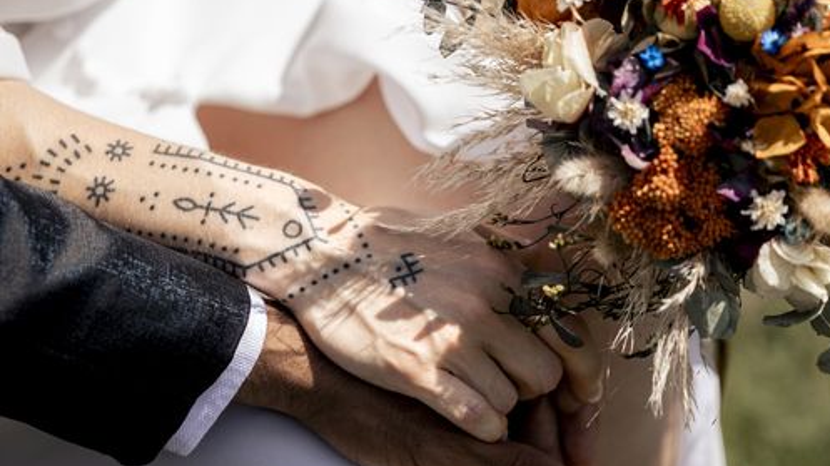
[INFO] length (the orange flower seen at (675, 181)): 3.1 inches.
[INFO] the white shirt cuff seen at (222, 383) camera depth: 30.5 inches.
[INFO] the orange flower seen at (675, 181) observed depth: 27.8 inches.
